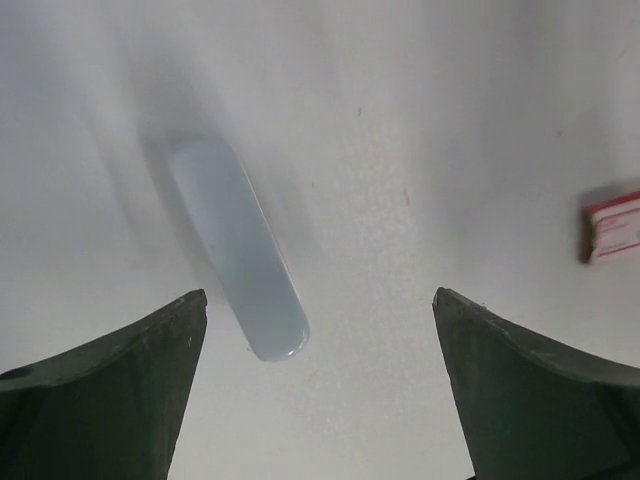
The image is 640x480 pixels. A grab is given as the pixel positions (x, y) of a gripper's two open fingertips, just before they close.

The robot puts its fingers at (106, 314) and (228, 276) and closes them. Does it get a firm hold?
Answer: No

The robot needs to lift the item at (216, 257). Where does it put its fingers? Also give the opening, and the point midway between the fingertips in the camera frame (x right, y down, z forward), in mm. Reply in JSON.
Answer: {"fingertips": [[210, 310], [308, 267]], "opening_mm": 57, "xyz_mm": [-34, 24, 210]}

